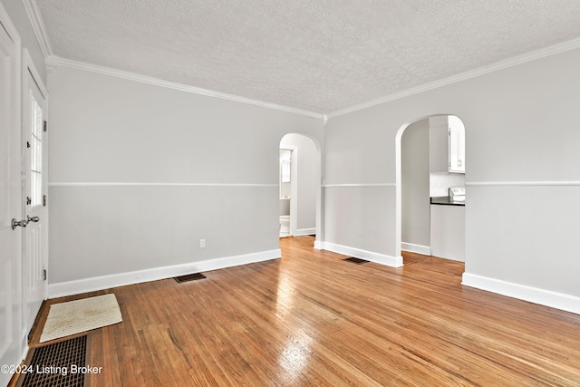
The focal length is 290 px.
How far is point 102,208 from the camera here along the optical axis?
3.32m

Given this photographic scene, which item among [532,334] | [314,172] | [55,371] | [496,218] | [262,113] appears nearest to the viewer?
[55,371]

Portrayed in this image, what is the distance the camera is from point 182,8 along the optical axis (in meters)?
2.22

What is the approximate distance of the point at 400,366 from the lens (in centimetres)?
188

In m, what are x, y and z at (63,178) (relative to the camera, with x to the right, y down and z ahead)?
(-2.45, -0.16, 3.10)

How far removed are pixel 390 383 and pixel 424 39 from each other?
9.26ft

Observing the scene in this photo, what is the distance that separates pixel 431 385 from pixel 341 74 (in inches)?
125

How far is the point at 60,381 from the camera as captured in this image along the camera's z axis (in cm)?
174

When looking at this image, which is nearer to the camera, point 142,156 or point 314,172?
point 142,156

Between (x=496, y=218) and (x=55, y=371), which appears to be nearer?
(x=55, y=371)

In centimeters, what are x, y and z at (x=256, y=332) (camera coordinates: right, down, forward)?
(-27, 113, 233)

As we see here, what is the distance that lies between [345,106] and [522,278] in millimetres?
3380

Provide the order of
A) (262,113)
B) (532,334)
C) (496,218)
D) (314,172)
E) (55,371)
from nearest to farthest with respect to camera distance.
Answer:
(55,371) → (532,334) → (496,218) → (262,113) → (314,172)

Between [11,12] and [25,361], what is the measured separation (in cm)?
224

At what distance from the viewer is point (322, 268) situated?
420cm

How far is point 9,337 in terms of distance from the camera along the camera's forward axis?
168 cm

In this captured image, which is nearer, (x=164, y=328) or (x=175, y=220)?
(x=164, y=328)

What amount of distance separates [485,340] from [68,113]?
177 inches

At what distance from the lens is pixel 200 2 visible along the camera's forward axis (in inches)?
84.7

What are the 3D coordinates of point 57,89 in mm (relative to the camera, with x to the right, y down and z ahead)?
(-2493, -1118, 3078)

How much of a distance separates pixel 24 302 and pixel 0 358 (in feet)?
2.10

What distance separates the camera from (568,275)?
2.75 meters

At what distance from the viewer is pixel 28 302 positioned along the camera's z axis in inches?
87.0
